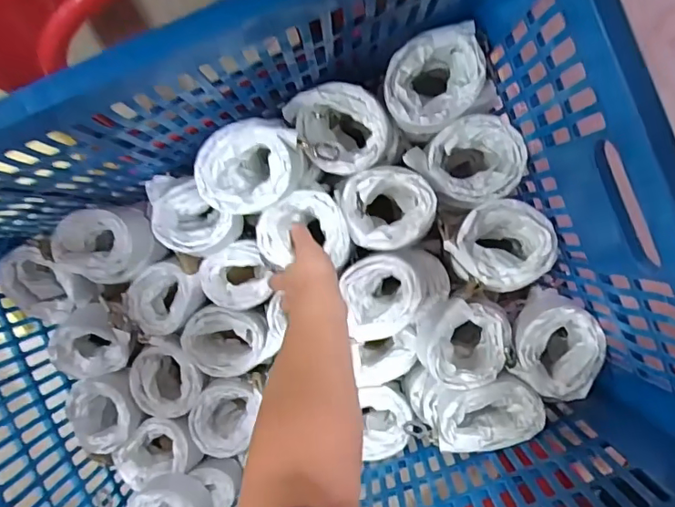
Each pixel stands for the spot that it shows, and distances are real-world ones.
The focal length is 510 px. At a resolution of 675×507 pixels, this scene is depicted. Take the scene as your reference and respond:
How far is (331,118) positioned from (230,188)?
0.15 meters

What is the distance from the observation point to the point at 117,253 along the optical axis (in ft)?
1.97

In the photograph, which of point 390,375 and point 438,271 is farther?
point 390,375

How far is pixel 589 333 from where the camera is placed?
1.782 feet

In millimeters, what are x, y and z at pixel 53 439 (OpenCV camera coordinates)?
(-355, 232, 643)

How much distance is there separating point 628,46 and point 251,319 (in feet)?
1.62

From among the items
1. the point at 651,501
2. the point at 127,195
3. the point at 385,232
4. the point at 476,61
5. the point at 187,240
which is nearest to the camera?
the point at 651,501

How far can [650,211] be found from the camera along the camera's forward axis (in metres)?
0.37

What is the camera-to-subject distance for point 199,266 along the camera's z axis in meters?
0.65

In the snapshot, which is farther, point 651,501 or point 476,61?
point 476,61

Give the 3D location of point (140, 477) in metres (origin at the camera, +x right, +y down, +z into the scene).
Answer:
(-0.265, 0.302, 0.695)

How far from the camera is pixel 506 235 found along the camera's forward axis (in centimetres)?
59.8

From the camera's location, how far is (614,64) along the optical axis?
0.34 meters

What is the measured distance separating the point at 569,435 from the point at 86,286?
61.0 cm

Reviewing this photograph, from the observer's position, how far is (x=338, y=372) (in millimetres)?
402

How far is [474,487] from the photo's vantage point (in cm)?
52.4

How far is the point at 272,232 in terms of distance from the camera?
0.56 meters

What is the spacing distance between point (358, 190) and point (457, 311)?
17.0cm

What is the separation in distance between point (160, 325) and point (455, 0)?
0.51 meters

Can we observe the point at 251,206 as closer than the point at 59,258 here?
Yes

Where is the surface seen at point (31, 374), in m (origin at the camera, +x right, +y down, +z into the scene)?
(-0.390, 0.154, 0.656)

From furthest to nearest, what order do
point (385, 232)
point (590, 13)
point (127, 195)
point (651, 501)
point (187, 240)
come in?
point (127, 195) → point (187, 240) → point (385, 232) → point (651, 501) → point (590, 13)

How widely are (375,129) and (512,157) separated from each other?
14.5 centimetres
